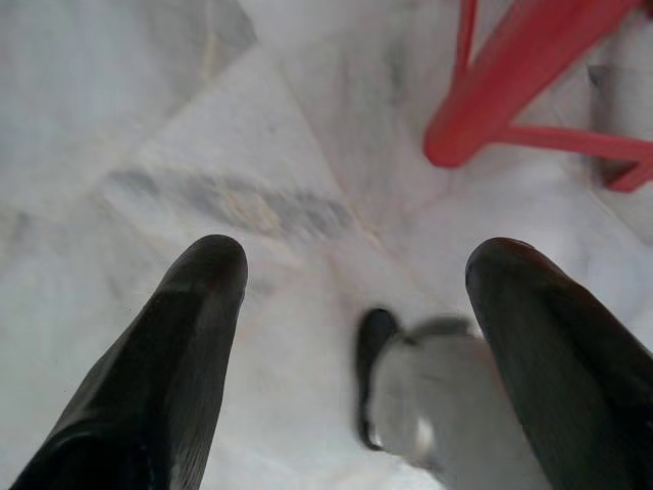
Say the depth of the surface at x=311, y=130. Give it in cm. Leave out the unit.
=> 65.4
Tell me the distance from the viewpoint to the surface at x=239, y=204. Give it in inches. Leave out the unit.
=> 25.5
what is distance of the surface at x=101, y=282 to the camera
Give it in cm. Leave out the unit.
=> 64.6
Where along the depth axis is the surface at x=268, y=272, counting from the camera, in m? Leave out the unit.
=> 0.633
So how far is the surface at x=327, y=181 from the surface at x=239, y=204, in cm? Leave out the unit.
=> 14.3
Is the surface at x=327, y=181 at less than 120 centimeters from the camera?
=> yes
